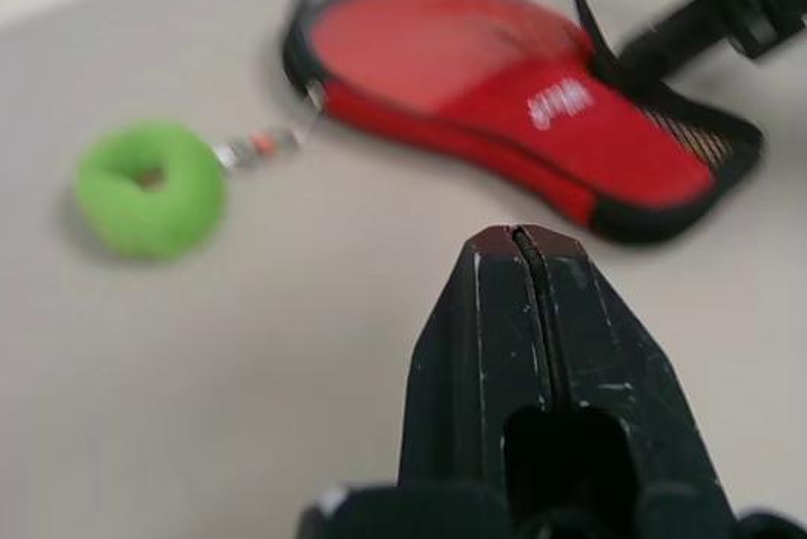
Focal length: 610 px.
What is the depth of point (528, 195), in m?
0.27
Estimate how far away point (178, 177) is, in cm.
24.6
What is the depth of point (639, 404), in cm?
6.1
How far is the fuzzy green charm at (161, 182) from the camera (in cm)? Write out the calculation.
Real size ≈ 5.5 cm
Edges: (92, 229), (211, 150)
Size in pixels = sqrt((211 - 92)^2 + (229 - 150)^2) = 143 px
Distance = focal length * real size / size in pixels = 610 * 5.5 / 143 = 23.5 cm
